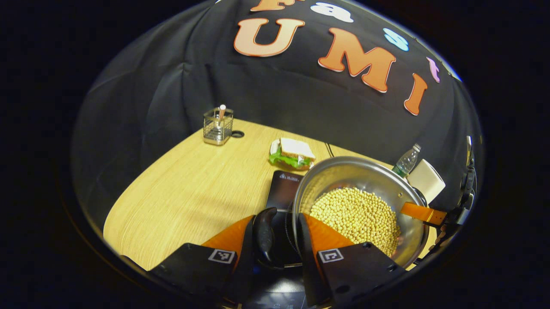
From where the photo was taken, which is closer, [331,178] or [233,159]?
[331,178]

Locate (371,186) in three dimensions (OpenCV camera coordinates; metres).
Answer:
(0.217, 0.078, 0.243)

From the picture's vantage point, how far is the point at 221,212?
0.772 feet

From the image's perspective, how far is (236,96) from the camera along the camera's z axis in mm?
527

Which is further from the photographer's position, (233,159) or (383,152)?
(383,152)

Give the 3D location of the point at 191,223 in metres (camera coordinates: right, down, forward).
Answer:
(-0.156, 0.144, 0.194)

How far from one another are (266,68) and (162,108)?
1.598 feet

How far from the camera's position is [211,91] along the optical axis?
1.701 ft

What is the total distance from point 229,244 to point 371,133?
72.0 centimetres

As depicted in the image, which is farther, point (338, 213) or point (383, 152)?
point (383, 152)

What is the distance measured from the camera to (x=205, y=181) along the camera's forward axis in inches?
11.27

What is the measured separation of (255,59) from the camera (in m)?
0.404

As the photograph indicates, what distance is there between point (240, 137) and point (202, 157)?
171 millimetres

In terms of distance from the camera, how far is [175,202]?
0.213m

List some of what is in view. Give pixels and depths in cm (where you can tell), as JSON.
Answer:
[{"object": "black induction cooktop", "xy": [284, 193]}, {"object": "black side handle", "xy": [264, 234], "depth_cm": 10.0}, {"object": "soybeans", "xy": [356, 216], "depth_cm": 19.5}, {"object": "wooden table", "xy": [180, 201], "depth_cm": 22.1}, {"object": "sandwich", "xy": [292, 152]}, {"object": "steel pot", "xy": [361, 185], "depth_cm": 25.0}]

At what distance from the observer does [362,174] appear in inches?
9.62

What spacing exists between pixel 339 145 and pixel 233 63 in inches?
25.23

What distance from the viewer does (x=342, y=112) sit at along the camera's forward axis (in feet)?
1.668
